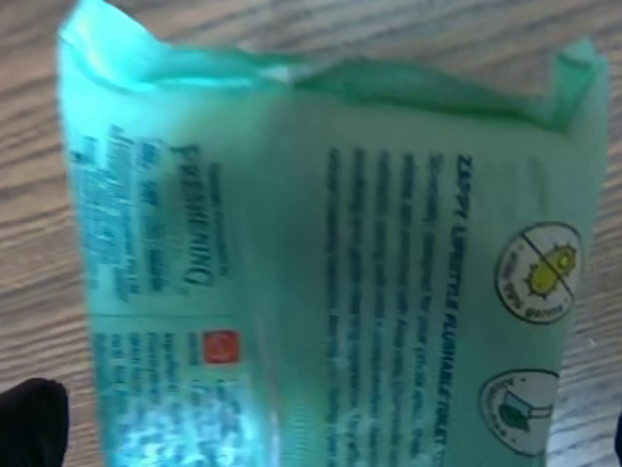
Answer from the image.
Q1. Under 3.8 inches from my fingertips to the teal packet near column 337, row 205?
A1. Yes

